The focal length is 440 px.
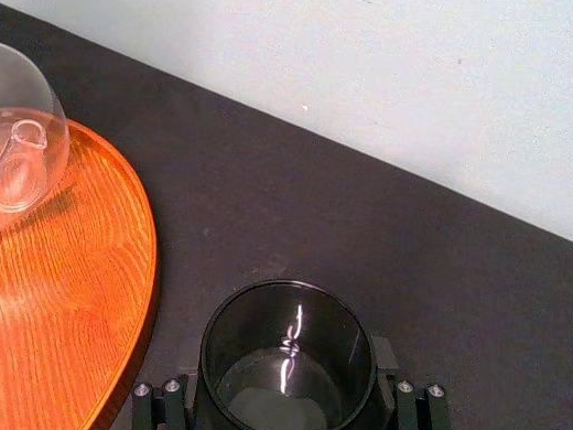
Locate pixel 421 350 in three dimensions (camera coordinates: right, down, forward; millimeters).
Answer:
(71, 72, 231)

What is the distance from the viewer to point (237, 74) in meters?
0.367

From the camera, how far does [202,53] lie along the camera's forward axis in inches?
14.74

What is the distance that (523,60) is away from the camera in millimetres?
251

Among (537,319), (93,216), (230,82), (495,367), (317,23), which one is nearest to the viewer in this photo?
(495,367)

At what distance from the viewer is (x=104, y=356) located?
20.9 cm

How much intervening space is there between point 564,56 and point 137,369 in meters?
0.278

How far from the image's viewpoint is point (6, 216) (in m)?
0.236

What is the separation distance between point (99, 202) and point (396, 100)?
213 mm

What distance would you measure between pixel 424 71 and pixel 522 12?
0.202ft

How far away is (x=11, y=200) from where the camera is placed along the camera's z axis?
23.1 centimetres

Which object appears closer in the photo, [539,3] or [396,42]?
[539,3]

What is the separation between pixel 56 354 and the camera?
0.208 m

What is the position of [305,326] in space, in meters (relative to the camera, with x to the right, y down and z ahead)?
(0.008, 0.049, 0.191)

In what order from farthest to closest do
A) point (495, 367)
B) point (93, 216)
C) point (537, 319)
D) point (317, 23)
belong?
point (317, 23) > point (93, 216) > point (537, 319) > point (495, 367)

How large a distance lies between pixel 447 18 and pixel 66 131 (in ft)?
0.810

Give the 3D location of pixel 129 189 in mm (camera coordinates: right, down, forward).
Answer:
(-106, -17, 290)

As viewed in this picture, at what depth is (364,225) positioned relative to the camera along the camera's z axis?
29.0 centimetres

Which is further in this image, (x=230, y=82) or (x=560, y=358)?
(x=230, y=82)

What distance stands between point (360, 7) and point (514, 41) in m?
0.094

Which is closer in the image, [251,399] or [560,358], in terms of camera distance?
[251,399]

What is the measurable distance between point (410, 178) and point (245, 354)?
0.638ft

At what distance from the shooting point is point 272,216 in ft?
0.946
